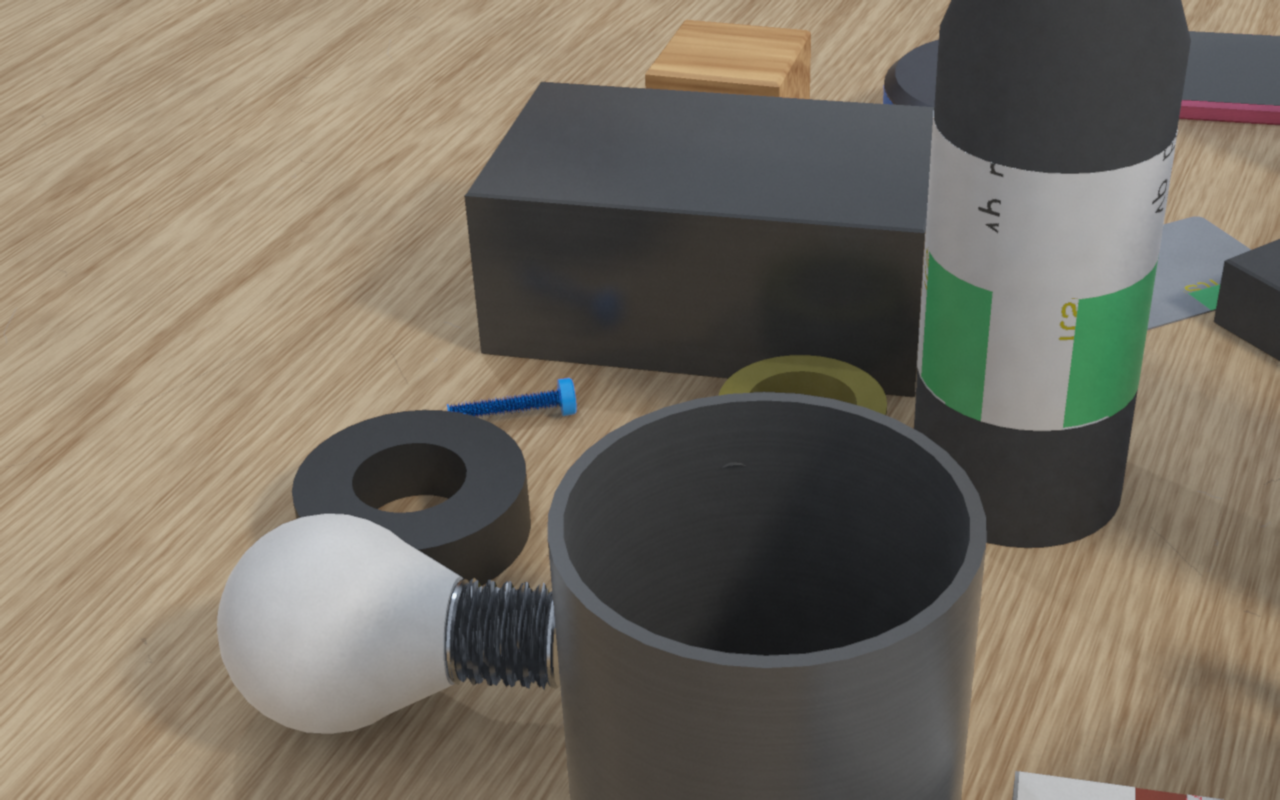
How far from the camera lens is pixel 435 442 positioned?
1.629 ft

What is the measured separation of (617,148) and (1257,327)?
8.31 inches

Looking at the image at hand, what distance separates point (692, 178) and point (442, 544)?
149 mm

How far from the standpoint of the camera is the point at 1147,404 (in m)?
0.531

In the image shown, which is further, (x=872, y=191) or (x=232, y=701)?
(x=872, y=191)

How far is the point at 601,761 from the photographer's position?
0.331 metres

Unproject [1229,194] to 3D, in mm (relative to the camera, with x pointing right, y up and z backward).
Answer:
(217, 76, -639)

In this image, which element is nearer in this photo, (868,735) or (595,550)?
(868,735)

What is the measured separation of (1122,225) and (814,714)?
17.8 centimetres

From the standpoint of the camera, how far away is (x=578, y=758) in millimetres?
343

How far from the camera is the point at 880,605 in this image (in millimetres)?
379

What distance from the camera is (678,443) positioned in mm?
363

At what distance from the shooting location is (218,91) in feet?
2.453

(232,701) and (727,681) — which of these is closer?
(727,681)

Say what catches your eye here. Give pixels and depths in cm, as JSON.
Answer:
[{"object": "bolt", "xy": [527, 402], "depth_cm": 53.3}, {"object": "box", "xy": [703, 232], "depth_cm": 52.2}]

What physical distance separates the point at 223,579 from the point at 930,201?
0.218 meters

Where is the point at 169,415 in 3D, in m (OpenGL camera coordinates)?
(-0.148, -0.005, -0.546)

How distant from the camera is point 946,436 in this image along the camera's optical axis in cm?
47.1
